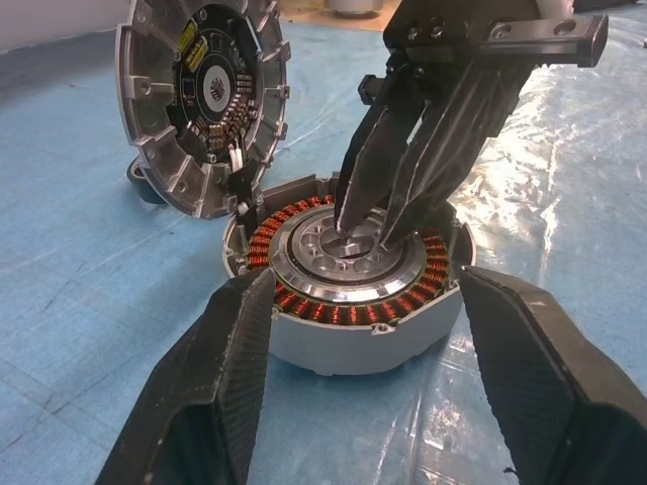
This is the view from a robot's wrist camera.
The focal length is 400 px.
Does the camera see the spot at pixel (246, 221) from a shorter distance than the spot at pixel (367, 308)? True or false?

False.

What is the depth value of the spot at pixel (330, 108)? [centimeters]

Roughly 32.5 cm.

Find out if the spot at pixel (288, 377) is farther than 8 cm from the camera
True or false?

True.

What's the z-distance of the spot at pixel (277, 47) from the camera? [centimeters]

Roughly 16.1 cm.

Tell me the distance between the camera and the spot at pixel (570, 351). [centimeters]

Roughly 6.5 cm.

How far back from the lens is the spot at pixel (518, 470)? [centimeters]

Roughly 7.5 cm.

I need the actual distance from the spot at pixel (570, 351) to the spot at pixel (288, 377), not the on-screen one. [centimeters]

Roughly 9.7 cm.

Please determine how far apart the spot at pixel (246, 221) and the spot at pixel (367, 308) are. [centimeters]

Roughly 6.4 cm.

